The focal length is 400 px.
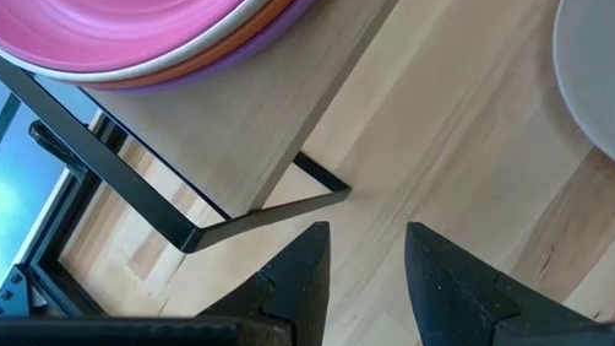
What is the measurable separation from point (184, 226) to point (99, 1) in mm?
92

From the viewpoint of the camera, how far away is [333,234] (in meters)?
0.304

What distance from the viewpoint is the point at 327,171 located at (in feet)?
1.005

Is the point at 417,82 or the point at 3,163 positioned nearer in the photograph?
the point at 417,82

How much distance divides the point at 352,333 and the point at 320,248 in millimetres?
236

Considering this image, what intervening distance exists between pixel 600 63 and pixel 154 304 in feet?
1.292

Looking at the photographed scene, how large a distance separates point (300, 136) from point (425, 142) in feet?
0.494

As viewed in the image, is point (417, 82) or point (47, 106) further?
point (417, 82)

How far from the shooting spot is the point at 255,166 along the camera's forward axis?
0.159m

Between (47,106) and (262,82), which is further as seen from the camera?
(262,82)

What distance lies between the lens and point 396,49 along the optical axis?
11.43 inches

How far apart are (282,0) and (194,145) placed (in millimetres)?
73

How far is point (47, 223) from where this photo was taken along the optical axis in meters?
0.387

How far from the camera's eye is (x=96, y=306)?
0.381 m

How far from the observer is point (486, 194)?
26.4 centimetres

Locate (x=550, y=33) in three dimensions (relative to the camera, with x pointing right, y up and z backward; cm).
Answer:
(16.3, 9.4, -25.3)

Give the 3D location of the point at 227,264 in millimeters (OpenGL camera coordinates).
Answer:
(-66, -76, -336)

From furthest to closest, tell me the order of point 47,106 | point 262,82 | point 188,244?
point 262,82
point 47,106
point 188,244

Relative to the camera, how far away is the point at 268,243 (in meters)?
0.323

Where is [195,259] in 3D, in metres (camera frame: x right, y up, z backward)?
(-0.096, -0.074, -0.348)

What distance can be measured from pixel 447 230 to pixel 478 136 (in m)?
0.069

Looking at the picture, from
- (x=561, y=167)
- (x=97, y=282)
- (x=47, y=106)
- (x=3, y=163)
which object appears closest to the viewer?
(x=47, y=106)

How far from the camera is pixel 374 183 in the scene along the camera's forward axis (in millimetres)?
294
